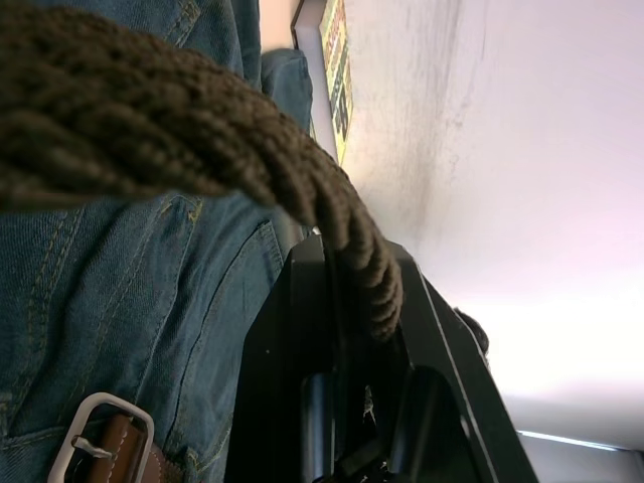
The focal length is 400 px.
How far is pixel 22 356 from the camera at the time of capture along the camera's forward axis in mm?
144

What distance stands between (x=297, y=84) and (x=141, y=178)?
0.398 m

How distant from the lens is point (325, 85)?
48.1cm

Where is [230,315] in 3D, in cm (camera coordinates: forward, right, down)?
(30.9, -7.0, 5.8)

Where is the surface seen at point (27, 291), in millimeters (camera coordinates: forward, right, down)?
(143, -107, 19)

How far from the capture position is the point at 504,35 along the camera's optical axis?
1.874 ft

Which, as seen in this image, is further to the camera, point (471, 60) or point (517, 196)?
point (517, 196)

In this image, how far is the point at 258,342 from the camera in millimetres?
63

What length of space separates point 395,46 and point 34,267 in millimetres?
612

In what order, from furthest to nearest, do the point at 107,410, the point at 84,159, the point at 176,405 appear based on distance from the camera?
the point at 176,405 → the point at 107,410 → the point at 84,159

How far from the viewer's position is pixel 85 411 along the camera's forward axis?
161mm

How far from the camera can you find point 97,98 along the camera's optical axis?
0.042 m

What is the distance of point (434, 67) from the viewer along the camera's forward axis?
636mm

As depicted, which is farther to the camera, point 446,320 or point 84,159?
point 446,320

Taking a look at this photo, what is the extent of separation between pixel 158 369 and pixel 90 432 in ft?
0.180

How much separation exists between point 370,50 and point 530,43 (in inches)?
9.32

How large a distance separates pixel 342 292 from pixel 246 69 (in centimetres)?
26.1

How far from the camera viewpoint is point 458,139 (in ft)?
2.451

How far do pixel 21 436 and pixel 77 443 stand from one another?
2.0cm

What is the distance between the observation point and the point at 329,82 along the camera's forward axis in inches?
19.22

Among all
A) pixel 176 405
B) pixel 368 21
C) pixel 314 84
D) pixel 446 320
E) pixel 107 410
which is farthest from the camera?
pixel 368 21

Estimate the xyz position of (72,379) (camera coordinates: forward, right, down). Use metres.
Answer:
(0.163, -0.103, 0.058)

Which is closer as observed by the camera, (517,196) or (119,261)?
(119,261)
